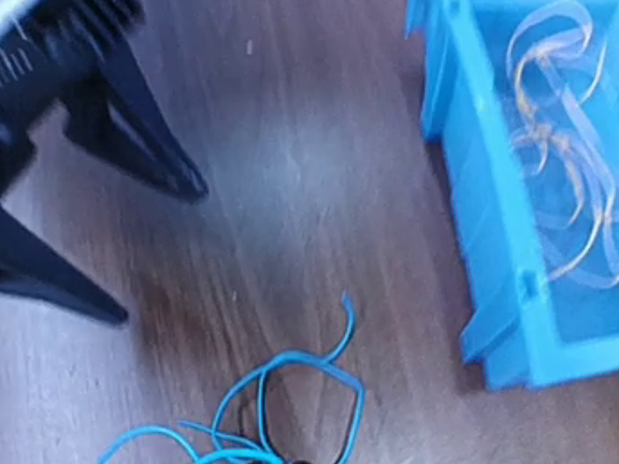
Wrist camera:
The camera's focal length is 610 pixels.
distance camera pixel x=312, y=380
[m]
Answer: 0.315 meters
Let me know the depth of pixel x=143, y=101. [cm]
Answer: 23.3 centimeters
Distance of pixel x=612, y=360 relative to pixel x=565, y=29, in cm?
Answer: 23.7 centimeters
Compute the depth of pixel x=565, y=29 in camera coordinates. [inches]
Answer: 13.9 inches
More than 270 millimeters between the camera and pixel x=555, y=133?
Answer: Yes
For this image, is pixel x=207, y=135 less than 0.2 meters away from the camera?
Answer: No
